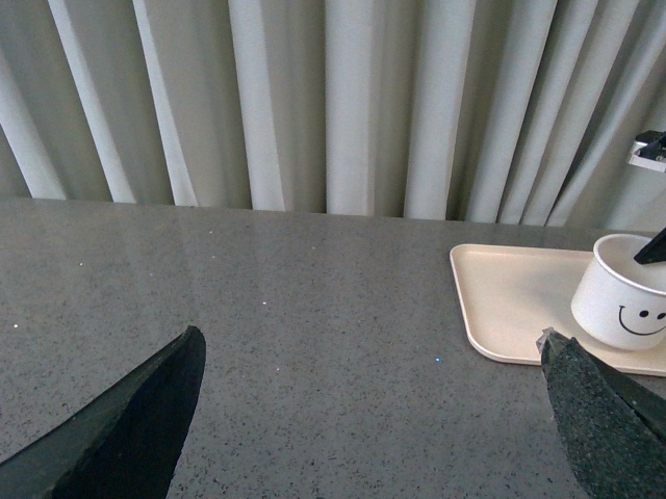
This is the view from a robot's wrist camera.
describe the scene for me A dark grey speckled surface sits in front of a pale pleated curtain. On the right there's a light peach tray with a white round container on it, and a dark object pokes in at the right edge by the container. Two dark gripper fingers come in from the bottom corners, and the middle and left of the surface are clear.
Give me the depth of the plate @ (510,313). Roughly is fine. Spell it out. forty-eight centimetres
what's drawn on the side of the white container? a black smiley face
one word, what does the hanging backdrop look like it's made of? fabric
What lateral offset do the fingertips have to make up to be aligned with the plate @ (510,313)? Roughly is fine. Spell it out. twenty centimetres right
